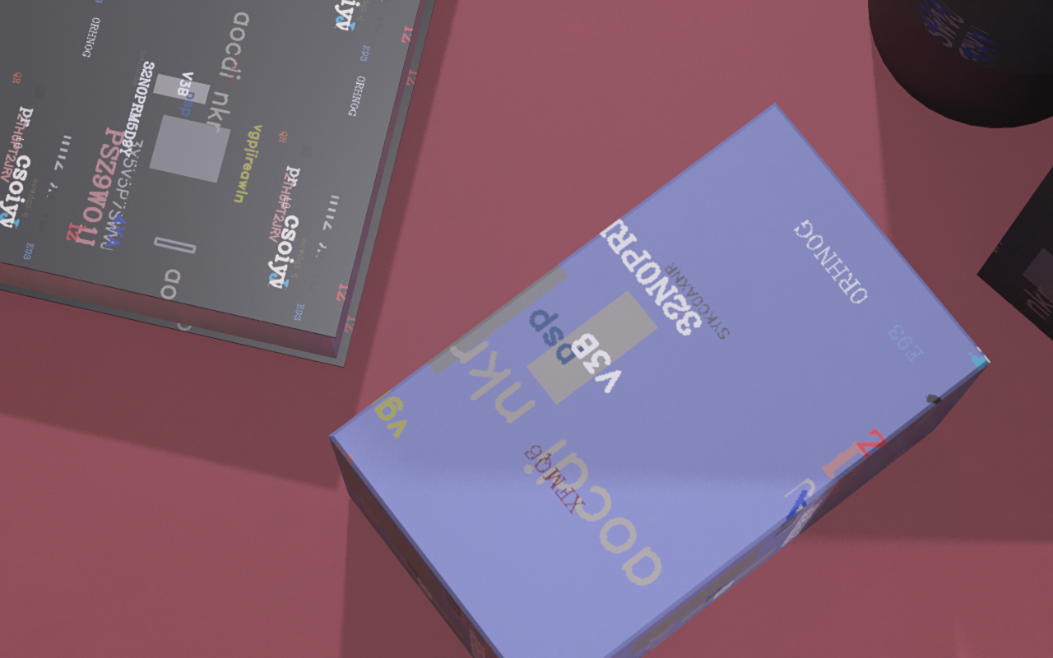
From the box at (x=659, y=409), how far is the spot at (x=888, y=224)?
4.4 inches
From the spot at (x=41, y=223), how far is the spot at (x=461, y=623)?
5.1 inches
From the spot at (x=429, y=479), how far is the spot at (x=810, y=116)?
6.0 inches
